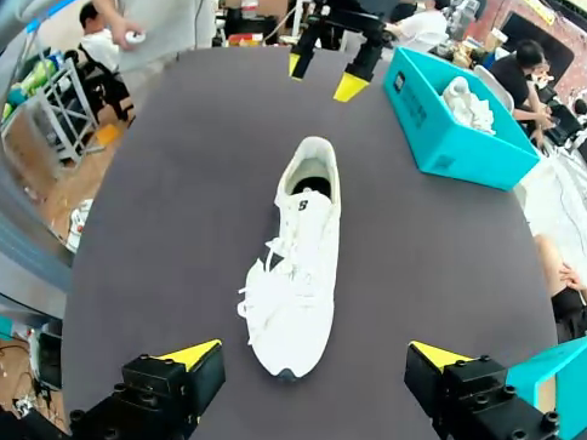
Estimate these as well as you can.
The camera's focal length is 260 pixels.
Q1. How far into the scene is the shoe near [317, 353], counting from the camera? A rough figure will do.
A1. 24 centimeters.

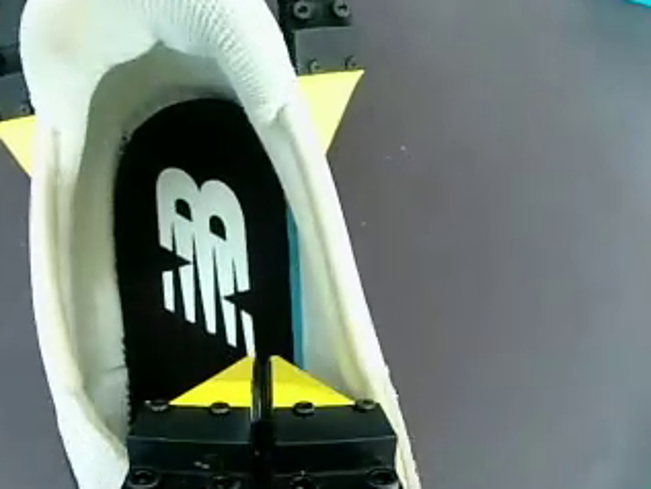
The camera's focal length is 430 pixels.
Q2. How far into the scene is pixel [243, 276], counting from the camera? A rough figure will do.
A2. 12 centimeters.

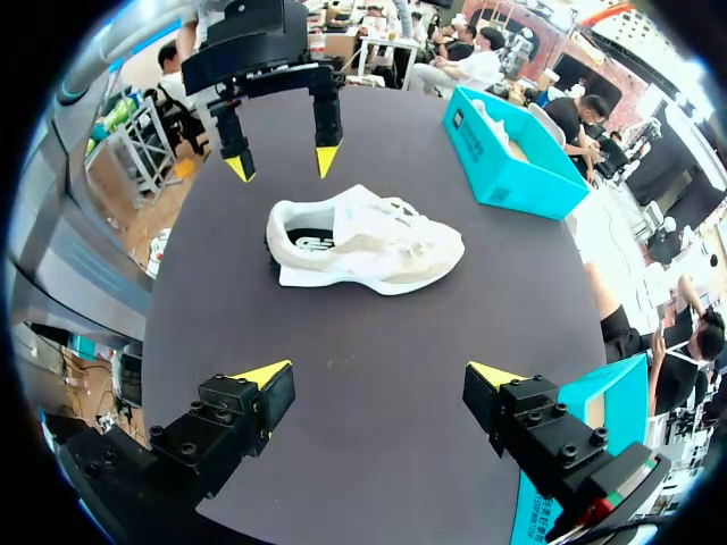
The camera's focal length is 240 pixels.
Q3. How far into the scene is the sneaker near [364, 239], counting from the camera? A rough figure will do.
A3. 26 centimeters.

